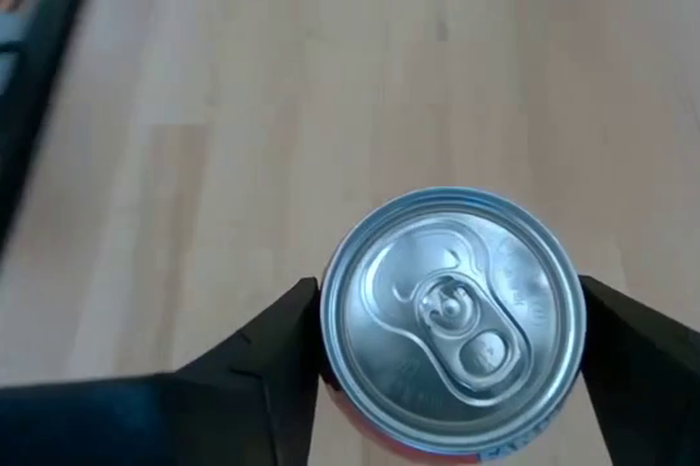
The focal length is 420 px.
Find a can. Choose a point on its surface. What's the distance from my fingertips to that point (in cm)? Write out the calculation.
Where the fingertips would meet: at (443, 303), depth ≈ 10.9 cm
Can: at (453, 299), depth ≈ 8.9 cm
Ahead = object depth - fingertip depth = 8.9 - 10.9 = -2.0 cm
Right of the fingertips ≈ 0.0 cm
Down from the fingertips ≈ -0.4 cm
Total distance = √(ahead² + right² + down²) = √((-2.0)² + 0.0² + (-0.4)²) = 2.0 cm
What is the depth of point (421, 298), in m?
0.09
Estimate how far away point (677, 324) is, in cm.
8.0
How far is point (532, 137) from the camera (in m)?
0.25
